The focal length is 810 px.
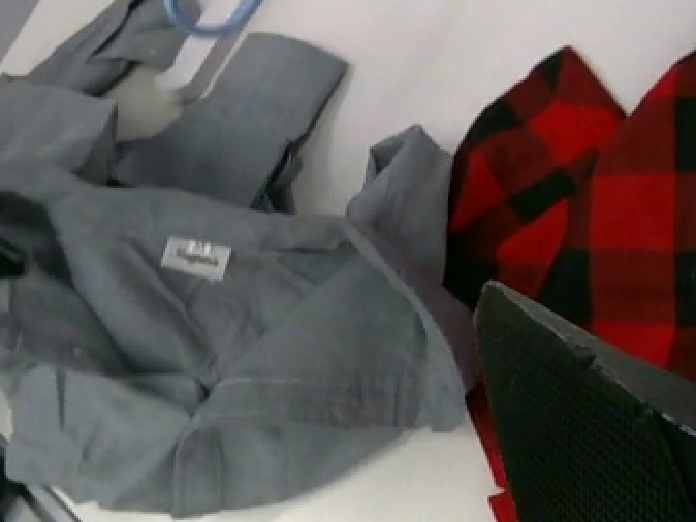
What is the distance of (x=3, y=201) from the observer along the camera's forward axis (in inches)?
17.15

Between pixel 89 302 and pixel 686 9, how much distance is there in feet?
1.315

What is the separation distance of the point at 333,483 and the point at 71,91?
37.8cm

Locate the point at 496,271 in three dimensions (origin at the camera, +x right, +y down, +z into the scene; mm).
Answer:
(86, 5, 492)

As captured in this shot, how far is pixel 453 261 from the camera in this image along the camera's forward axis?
0.501 metres

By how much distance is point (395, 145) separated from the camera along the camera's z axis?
1.739 ft

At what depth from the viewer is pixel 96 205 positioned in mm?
460

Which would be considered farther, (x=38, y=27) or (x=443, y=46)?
(x=38, y=27)

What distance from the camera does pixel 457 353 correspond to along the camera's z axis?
0.446m

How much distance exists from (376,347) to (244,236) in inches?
3.93

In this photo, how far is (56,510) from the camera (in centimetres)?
58.8

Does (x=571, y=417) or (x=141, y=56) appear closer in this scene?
(x=571, y=417)

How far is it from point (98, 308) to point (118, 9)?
0.364 meters

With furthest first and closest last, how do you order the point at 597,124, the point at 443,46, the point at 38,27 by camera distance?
the point at 38,27
the point at 443,46
the point at 597,124

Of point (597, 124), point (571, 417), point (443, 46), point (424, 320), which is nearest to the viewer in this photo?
point (571, 417)

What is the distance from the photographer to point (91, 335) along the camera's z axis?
18.51 inches

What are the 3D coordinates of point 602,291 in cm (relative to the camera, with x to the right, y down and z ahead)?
(13.1, 1.5, 44.5)

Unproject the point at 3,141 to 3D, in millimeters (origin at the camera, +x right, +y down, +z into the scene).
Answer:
(-308, -106, 686)

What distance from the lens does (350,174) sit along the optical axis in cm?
57.0

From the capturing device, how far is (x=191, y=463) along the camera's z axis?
0.476 m

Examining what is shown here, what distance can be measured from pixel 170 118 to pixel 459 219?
27.8 centimetres

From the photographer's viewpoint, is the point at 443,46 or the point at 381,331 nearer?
the point at 381,331

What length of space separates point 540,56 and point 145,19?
13.91 inches
